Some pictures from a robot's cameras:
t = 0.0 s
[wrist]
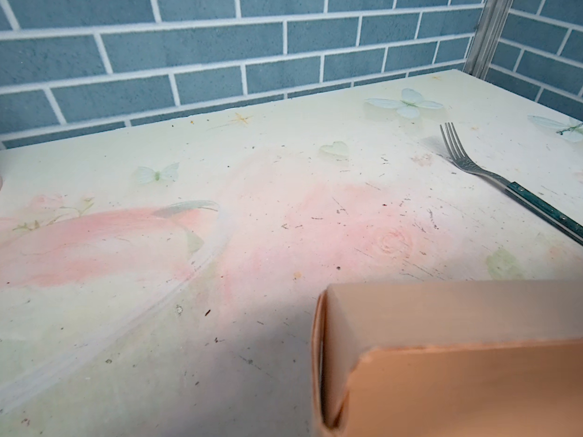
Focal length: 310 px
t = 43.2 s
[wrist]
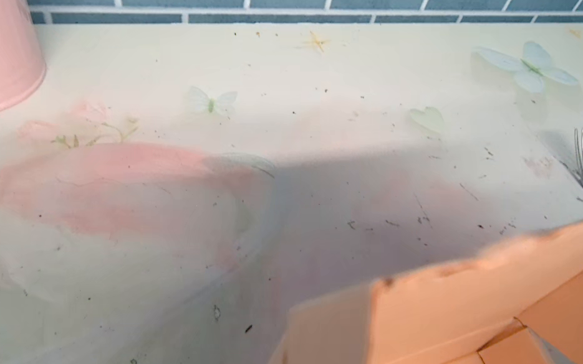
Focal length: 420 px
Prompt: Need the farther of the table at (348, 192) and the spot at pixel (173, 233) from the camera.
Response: the table at (348, 192)

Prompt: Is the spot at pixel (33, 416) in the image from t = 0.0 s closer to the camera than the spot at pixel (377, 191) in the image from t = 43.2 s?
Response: yes

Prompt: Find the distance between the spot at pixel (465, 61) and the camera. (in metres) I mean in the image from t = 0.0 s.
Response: 0.67 m

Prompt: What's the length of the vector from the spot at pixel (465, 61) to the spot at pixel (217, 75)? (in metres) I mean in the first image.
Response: 0.52 m

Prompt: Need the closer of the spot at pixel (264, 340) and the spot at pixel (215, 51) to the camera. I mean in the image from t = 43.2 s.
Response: the spot at pixel (264, 340)

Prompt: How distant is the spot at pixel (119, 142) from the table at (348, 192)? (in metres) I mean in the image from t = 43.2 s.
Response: 0.18 m

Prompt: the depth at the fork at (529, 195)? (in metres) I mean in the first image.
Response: 0.30 m

